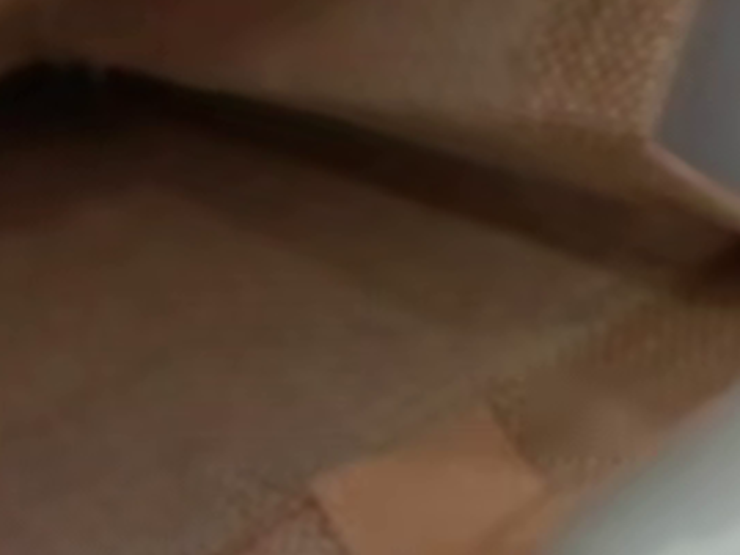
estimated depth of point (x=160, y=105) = 36 centimeters.
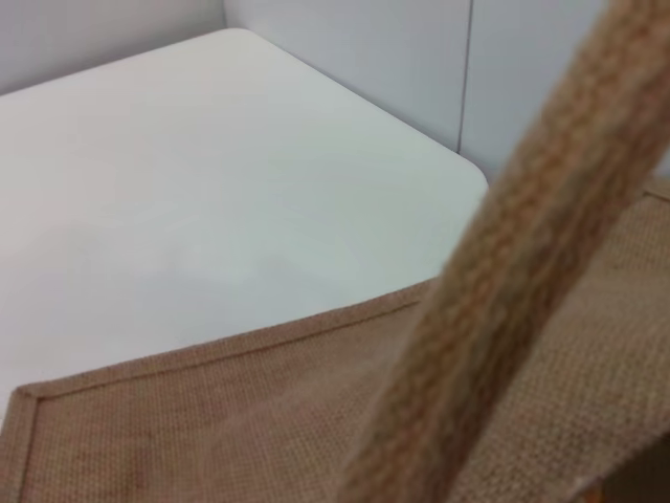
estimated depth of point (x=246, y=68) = 67 centimeters.
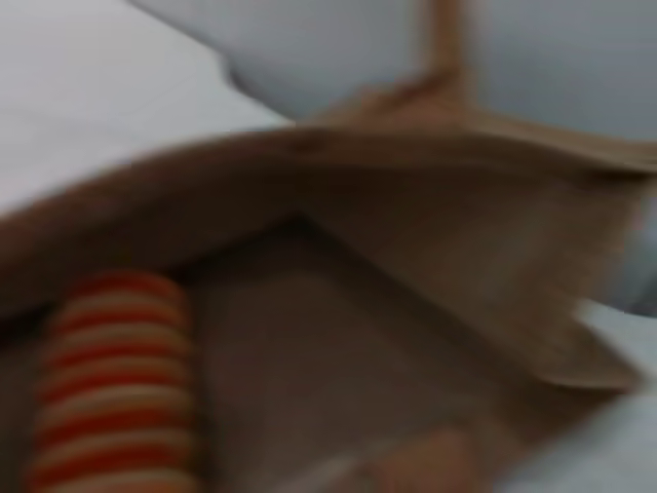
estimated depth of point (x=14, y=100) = 47 centimeters.
